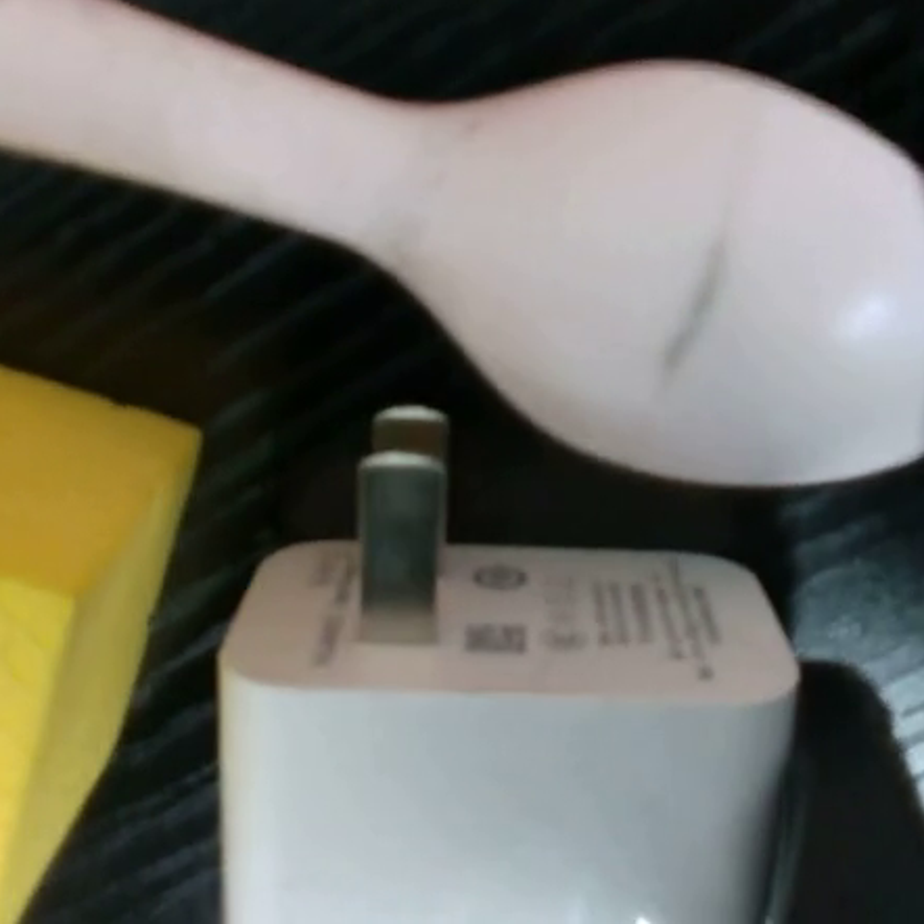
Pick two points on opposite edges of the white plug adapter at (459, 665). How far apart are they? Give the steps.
Physical size: about 4.5 cm
Edges: (220, 665), (797, 665)
Size in pixels = 797 - 220 = 577 px
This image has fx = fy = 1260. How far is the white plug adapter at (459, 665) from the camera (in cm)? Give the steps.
Depth = focal length * physical size / size in pixels = 1260 * 4.5 / 577 = 9.8 cm
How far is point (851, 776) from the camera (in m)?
0.089
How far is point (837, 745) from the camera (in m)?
0.094
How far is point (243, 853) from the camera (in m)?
0.099
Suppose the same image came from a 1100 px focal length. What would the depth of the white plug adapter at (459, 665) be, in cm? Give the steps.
Depth = focal length * physical size / size in pixels = 1100 * 4.5 / 577 = 8.6 cm
